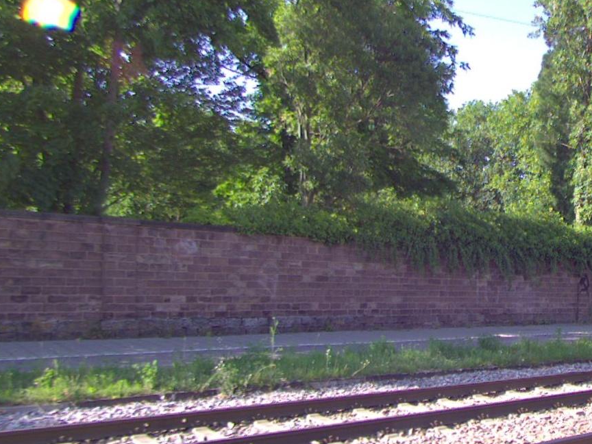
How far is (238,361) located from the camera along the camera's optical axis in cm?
1048

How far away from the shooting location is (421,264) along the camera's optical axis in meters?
18.0

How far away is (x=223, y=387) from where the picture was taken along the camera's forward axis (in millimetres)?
9004

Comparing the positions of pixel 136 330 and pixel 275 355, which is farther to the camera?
pixel 136 330

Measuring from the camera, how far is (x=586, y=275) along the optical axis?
2153 cm

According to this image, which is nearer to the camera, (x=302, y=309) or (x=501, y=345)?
(x=501, y=345)

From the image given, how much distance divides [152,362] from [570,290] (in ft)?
50.3

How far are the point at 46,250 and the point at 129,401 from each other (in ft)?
20.3

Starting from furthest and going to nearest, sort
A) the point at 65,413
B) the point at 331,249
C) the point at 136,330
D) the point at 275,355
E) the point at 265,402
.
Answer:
the point at 331,249 → the point at 136,330 → the point at 275,355 → the point at 265,402 → the point at 65,413

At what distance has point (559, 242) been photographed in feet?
67.4

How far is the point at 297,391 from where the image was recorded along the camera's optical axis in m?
9.37

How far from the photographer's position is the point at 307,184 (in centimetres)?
1695

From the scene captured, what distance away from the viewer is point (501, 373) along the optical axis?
10.7m

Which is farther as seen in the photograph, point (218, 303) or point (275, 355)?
point (218, 303)

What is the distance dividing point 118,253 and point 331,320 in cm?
512

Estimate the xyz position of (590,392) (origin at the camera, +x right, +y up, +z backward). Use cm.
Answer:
(372, -206, -801)

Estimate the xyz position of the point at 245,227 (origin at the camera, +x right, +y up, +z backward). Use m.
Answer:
(-1.06, -0.12, -15.79)

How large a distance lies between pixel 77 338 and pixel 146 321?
4.33ft

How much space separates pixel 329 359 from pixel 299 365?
1.97 feet

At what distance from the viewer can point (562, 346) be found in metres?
13.3

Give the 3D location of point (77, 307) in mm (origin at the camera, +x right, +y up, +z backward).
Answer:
(-4119, -1634, -14143)

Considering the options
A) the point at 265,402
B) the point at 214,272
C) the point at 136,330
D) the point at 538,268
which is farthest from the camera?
the point at 538,268

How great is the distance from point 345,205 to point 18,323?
322 inches
